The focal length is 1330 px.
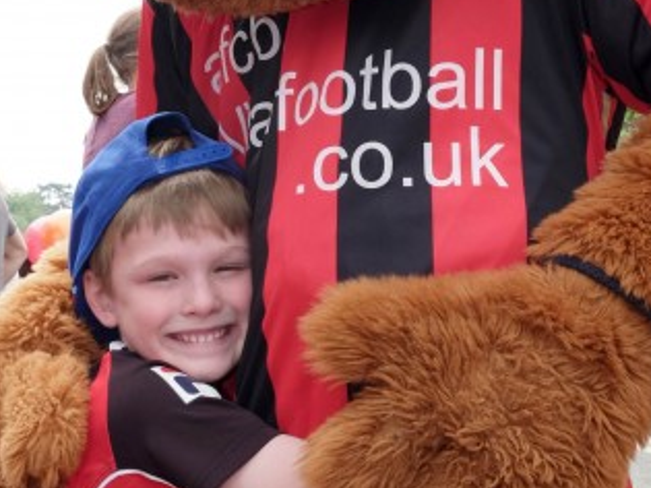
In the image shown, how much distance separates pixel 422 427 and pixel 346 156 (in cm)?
34

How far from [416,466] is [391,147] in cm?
36

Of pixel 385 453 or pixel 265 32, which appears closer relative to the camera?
pixel 385 453

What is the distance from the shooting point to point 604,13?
1.41m

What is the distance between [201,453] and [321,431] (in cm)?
19

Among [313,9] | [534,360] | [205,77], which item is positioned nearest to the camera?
[534,360]

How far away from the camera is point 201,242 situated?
165 centimetres

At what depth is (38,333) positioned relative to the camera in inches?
69.2

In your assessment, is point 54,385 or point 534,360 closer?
point 534,360

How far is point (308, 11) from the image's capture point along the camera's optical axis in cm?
154

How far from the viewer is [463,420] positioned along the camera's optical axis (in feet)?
4.14

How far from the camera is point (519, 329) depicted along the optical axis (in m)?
1.27

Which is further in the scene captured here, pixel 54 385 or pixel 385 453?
pixel 54 385

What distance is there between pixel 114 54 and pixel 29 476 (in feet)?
9.23

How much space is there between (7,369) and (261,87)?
0.48 metres

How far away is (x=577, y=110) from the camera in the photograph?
1.46m

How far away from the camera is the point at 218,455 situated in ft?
4.90

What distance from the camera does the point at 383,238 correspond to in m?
1.43

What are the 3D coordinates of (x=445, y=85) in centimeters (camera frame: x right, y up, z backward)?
(13, 17, -144)

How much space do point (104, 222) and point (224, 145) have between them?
185 mm

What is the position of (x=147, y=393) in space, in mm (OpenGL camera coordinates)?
(-211, -177, -1577)

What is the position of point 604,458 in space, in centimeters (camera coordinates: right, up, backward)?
(26, -20, -127)

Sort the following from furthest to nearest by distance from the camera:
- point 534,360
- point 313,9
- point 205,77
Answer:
1. point 205,77
2. point 313,9
3. point 534,360
